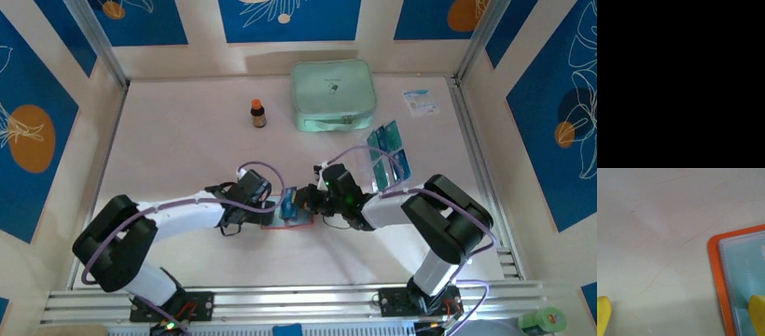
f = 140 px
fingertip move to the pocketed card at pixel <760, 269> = Right 58 mm, up 19 mm and forward 13 mm.
